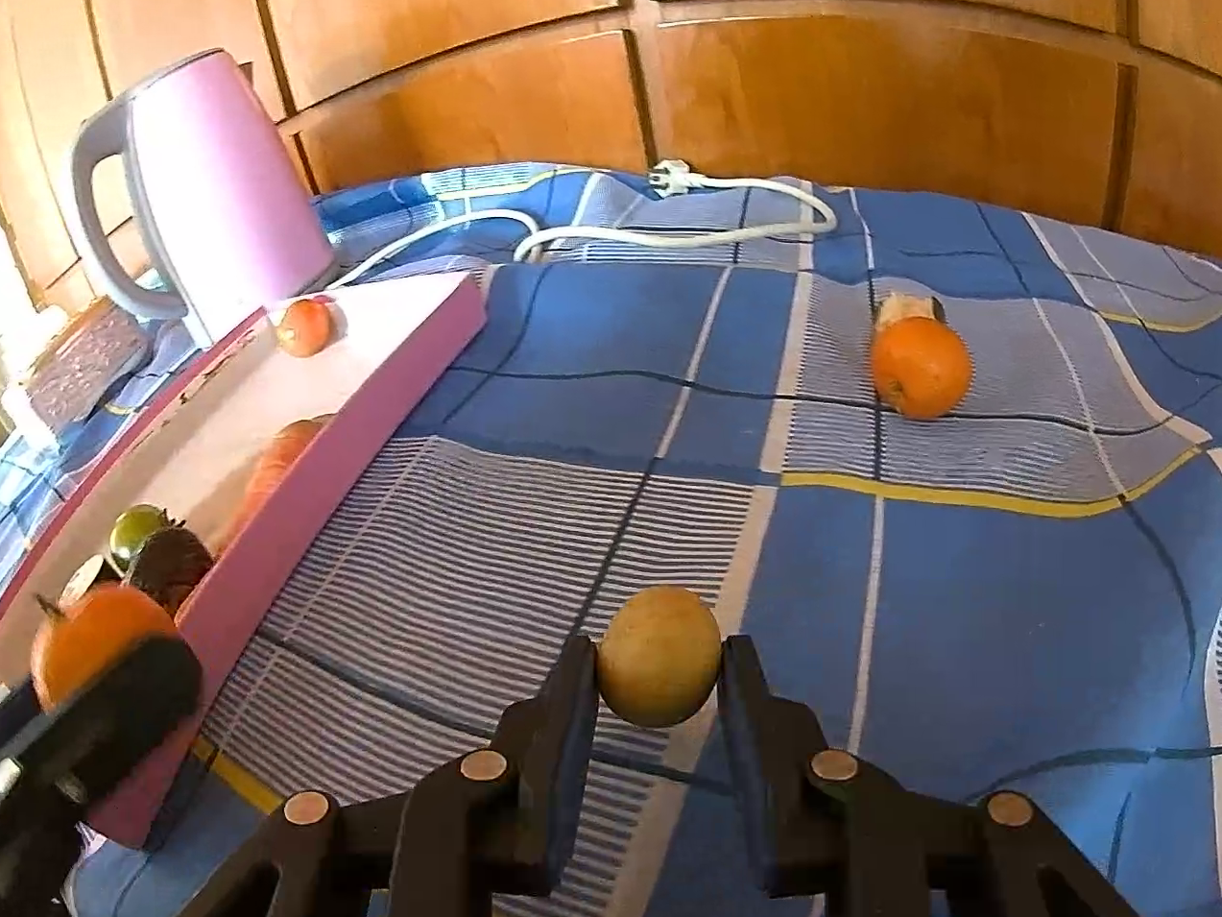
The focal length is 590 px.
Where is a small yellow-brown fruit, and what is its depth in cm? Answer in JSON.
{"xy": [660, 649], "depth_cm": 11.0}
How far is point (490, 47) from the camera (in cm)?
38.1
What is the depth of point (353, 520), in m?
0.20
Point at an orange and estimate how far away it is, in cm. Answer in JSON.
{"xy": [922, 368], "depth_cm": 19.2}
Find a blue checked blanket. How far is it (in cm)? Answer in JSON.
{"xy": [1136, 589], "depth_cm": 13.5}
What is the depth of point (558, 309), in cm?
29.0
